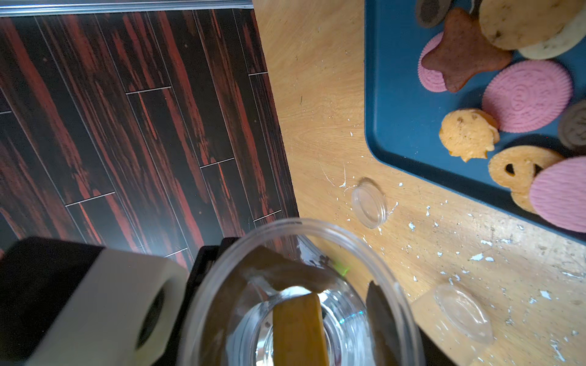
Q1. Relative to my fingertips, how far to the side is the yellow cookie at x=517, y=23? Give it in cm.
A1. Right 13.1 cm

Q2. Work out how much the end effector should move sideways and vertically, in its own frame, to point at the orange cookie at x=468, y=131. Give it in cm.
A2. Right 13.3 cm, up 4.9 cm

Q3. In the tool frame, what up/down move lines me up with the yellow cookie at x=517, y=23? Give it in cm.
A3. Up 11.2 cm

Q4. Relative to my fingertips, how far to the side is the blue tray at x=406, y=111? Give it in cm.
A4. Right 11.5 cm

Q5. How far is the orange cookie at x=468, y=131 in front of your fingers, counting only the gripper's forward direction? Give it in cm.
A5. 9.7 cm

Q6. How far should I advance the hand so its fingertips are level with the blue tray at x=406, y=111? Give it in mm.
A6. 167 mm

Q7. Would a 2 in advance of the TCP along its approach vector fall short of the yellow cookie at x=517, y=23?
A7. Yep

